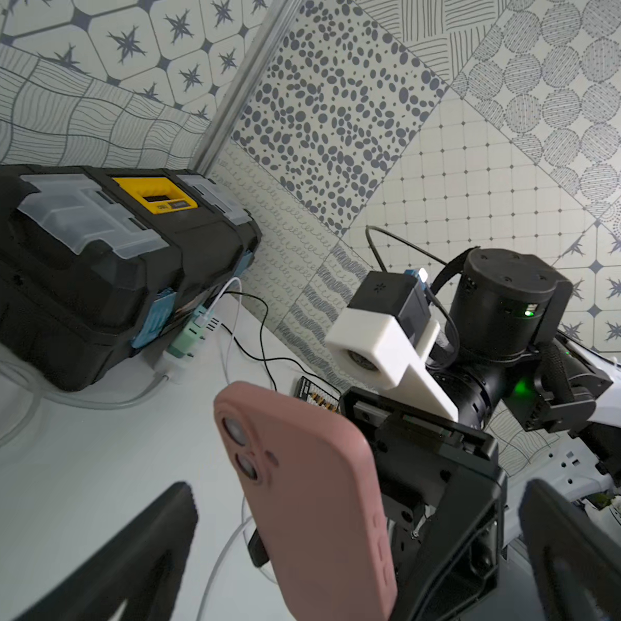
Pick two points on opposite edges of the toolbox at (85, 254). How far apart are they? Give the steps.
Physical span ≈ 29.8 cm
Edge pixels: (15, 352), (148, 170)
Span in pixels = sqrt((148 - 15)^2 + (352 - 170)^2) = 225 px
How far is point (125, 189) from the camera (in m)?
0.481
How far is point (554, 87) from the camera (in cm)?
61.5
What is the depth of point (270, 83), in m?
0.736
